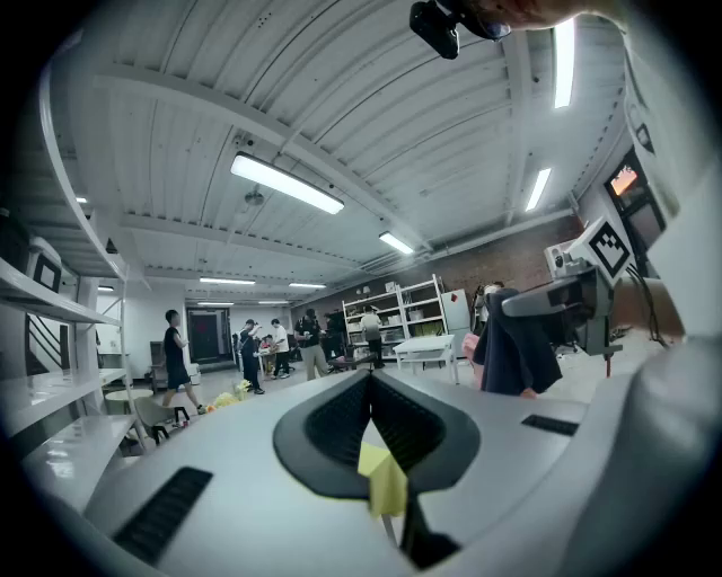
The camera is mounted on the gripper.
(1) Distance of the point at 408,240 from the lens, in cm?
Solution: 388.9 centimeters or so.
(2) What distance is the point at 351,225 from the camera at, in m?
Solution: Close to 2.979 meters.
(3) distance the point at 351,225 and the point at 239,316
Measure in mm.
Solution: It comes to 5093 millimeters.
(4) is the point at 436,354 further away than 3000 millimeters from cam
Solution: no
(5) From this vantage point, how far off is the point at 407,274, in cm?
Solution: Depth: 488.5 centimeters.
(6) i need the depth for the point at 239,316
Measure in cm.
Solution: Depth: 515.4 centimeters.
